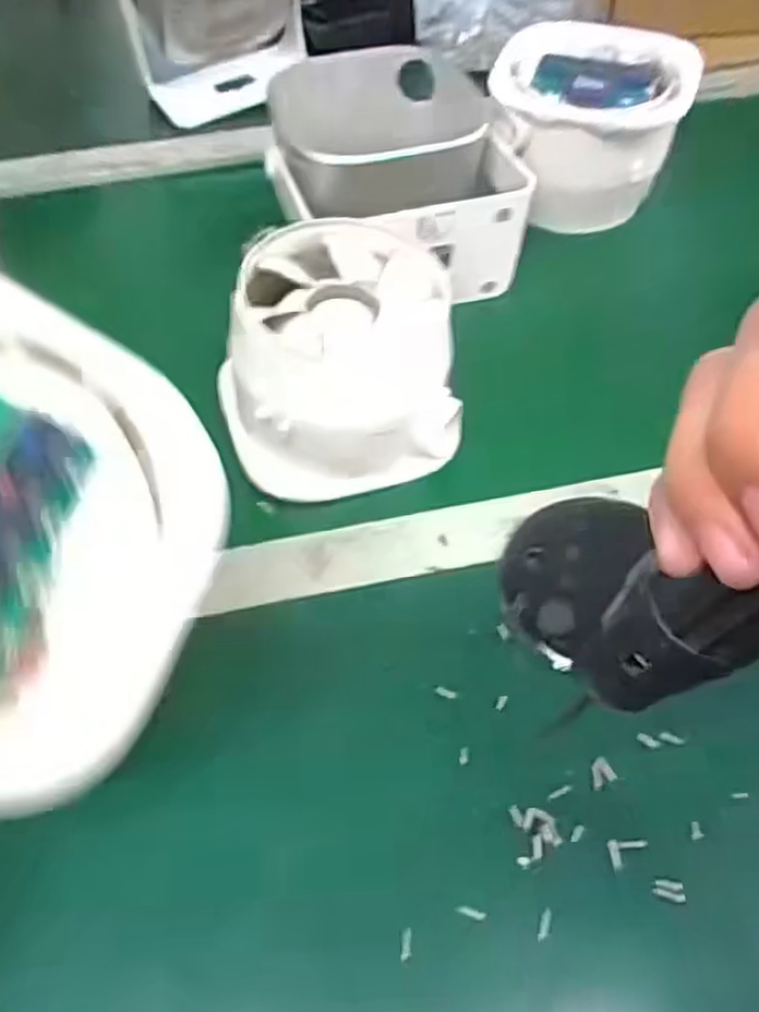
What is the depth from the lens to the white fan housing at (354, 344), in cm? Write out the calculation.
Edge pixels: (338, 218), (338, 499)
Physical span across the line of sight ~ 16.5 cm
Span in pixels = 499 - 218 = 281 px
Focal length ~ 780 px
Depth = focal length * physical span / span in pixels = 780 * 16.5 / 281 = 45.8 cm
